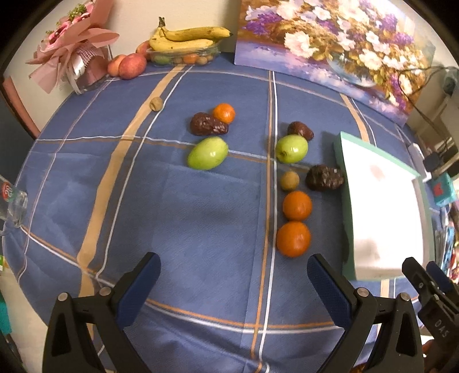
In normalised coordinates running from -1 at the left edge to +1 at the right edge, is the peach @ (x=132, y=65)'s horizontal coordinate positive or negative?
negative

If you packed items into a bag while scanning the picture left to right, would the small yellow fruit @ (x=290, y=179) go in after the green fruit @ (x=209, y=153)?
yes

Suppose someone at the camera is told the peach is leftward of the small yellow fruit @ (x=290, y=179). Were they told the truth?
yes

